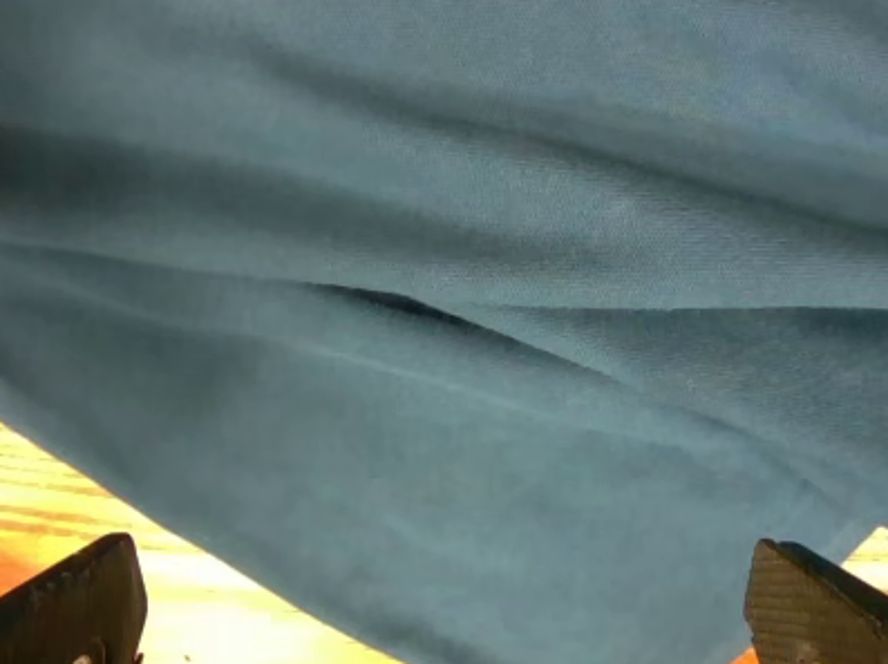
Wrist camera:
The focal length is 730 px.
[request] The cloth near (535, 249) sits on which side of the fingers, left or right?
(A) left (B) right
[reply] (B) right
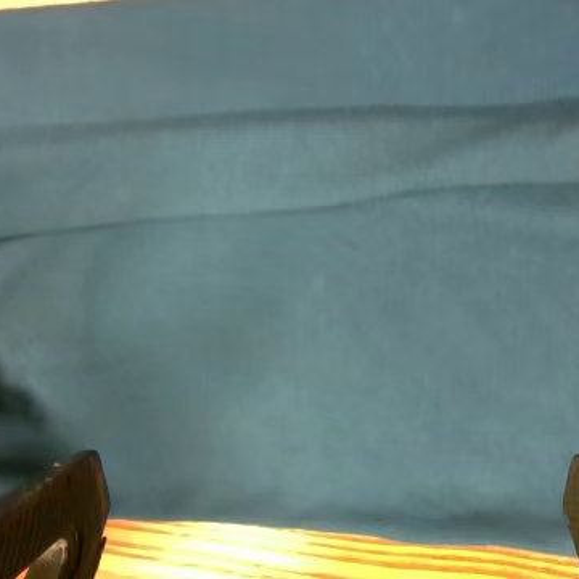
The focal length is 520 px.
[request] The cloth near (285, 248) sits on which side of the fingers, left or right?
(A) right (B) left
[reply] (B) left
